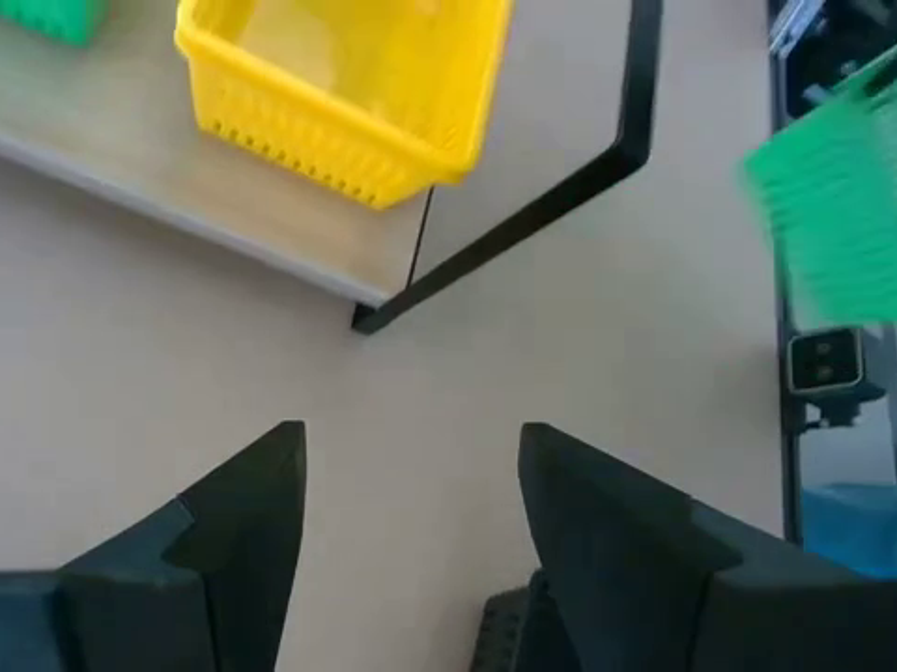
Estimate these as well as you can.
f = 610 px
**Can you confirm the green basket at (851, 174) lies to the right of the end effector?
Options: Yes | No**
Yes

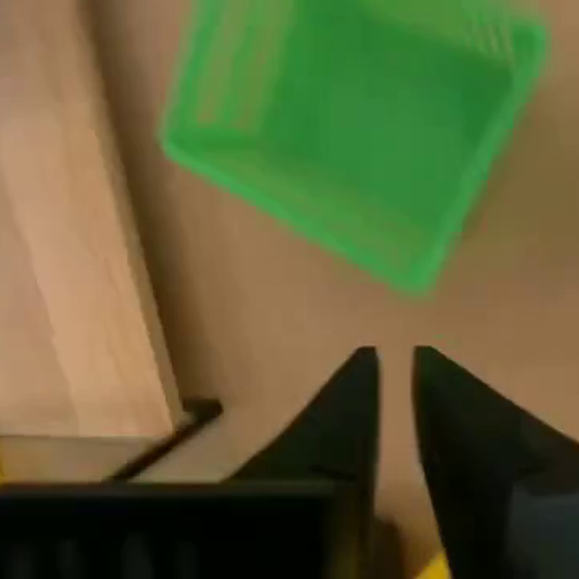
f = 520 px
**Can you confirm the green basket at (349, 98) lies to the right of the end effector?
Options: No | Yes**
No

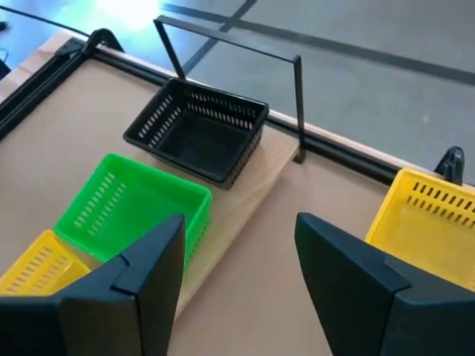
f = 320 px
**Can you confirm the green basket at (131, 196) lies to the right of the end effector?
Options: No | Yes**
No

